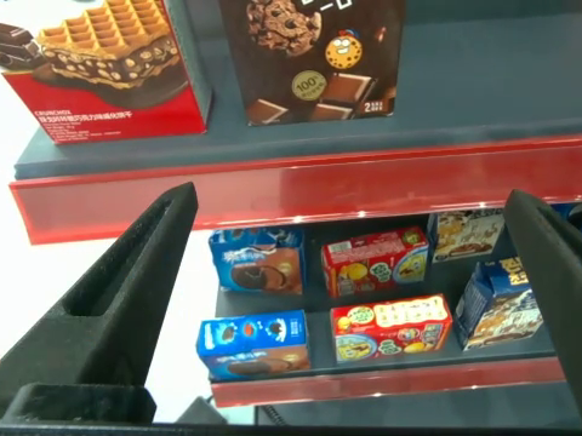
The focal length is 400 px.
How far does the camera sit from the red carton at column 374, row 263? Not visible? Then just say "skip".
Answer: 51.8 centimetres
